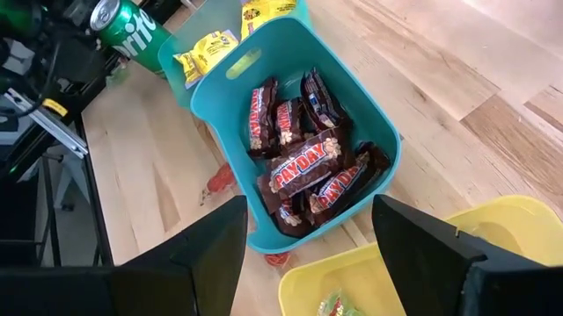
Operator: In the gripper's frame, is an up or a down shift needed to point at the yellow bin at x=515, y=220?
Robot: It's down in the gripper's frame.
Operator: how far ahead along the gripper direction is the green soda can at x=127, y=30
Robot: 303 millimeters ahead.
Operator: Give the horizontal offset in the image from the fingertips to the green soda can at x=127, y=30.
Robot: Should be 216 millimeters left.
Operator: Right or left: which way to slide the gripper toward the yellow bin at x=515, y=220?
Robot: From what I can see, right.
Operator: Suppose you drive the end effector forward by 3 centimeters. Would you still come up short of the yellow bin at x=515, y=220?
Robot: Yes
